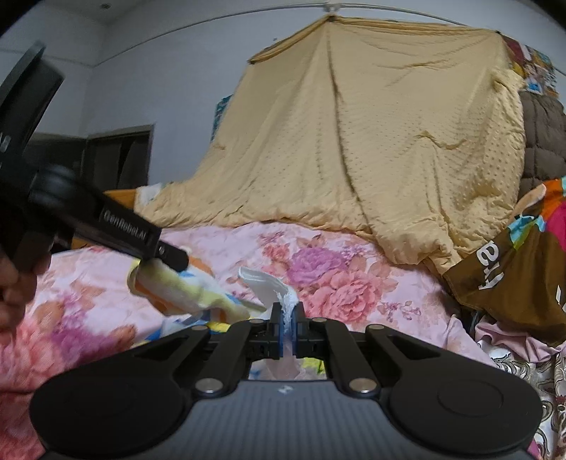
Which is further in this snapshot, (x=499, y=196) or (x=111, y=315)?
(x=499, y=196)

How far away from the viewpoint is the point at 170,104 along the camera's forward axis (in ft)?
4.339

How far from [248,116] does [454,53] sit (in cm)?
101.2

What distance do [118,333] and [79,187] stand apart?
0.303 metres

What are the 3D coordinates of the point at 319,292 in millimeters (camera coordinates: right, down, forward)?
(73, 99, 562)

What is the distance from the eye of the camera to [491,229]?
1.593 ft

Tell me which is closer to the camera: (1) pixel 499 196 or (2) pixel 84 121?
(1) pixel 499 196

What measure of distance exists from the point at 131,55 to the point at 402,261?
2.263 meters

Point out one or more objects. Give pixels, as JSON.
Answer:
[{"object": "thin white cloth", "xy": [269, 287]}]

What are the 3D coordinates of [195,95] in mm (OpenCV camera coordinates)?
(-522, -862, 1259)

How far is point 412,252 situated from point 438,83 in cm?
77.8

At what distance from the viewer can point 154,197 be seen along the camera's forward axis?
728 mm

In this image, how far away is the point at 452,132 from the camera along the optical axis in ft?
2.365

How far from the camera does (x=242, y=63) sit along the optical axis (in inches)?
44.64

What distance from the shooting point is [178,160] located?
53.50 inches

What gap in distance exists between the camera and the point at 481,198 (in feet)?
1.802

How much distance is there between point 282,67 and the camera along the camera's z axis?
103.0cm

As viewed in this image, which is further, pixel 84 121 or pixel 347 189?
pixel 84 121
